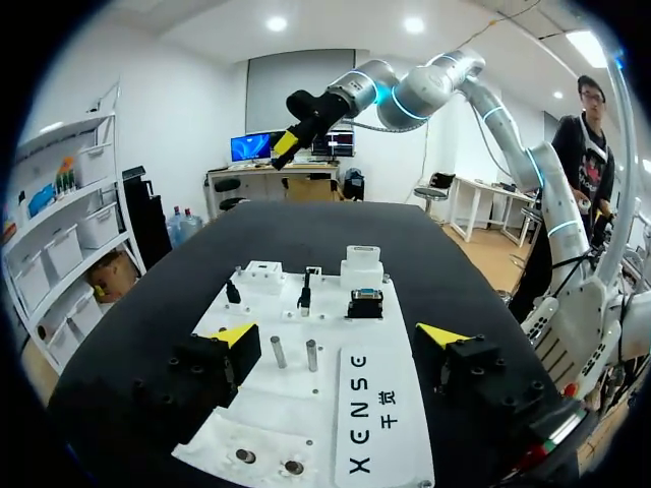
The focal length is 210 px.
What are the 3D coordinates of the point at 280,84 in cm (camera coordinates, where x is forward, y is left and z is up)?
(235.6, 79.8, 236.1)

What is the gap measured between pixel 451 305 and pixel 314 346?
21.2cm

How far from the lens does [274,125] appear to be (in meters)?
2.64

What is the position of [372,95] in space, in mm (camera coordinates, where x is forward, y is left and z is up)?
(372, -80, 331)

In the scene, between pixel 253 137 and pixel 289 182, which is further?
pixel 253 137

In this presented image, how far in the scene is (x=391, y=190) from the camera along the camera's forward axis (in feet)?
9.02

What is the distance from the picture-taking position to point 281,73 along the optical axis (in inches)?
89.63

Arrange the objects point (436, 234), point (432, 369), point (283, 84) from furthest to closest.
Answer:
point (283, 84) > point (436, 234) > point (432, 369)

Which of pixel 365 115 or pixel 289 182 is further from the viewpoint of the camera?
pixel 365 115

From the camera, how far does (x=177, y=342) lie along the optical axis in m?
0.19

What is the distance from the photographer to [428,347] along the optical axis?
0.284 ft

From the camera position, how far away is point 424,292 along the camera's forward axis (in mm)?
299

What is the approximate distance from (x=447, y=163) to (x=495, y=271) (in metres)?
1.54

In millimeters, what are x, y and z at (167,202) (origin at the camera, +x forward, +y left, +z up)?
(1634, 1693, 459)

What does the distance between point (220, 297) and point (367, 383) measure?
22.4cm

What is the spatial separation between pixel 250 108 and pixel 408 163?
2.43m

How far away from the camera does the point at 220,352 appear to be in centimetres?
6.6

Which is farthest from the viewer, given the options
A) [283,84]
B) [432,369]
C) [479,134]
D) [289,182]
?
[283,84]

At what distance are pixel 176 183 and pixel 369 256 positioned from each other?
2339 mm

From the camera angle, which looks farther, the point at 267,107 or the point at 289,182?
the point at 267,107

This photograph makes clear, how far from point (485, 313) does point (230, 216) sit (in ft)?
2.32

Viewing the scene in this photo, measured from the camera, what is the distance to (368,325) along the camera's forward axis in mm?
236

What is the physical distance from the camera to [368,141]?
251.5cm
